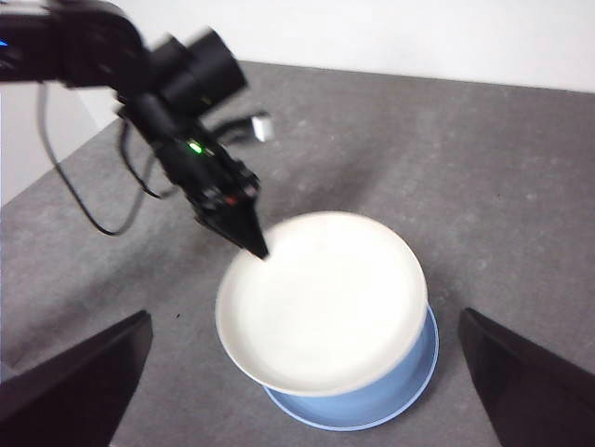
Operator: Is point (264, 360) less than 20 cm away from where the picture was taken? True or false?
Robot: false
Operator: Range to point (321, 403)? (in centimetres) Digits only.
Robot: 42.5
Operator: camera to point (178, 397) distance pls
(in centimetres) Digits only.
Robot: 46.4
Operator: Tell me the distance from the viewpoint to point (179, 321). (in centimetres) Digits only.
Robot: 53.1
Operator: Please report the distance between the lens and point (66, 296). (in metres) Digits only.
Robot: 0.593
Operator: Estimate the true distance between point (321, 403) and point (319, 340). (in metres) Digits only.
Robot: 0.089
